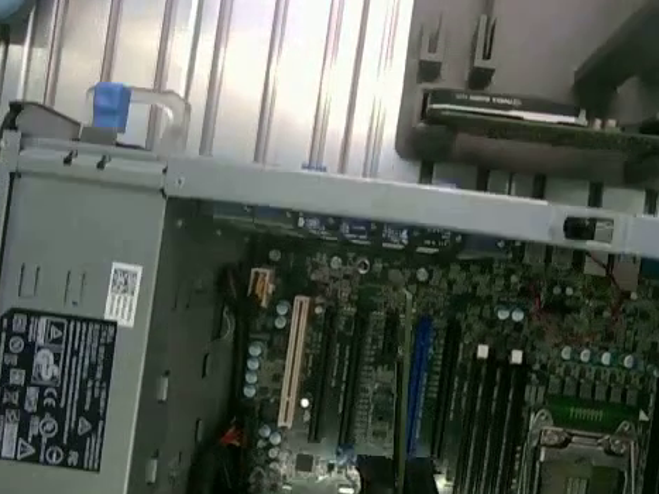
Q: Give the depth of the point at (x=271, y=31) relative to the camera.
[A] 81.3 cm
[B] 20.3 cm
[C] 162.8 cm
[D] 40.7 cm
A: [D]
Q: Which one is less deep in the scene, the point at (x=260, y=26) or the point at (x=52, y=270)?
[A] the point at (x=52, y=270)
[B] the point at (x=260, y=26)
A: [A]
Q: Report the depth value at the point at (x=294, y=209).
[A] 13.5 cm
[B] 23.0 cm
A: [B]
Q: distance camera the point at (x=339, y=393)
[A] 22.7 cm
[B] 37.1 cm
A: [B]
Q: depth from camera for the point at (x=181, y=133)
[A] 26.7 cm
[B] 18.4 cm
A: [A]
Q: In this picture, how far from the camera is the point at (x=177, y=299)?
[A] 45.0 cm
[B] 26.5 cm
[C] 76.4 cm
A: [B]
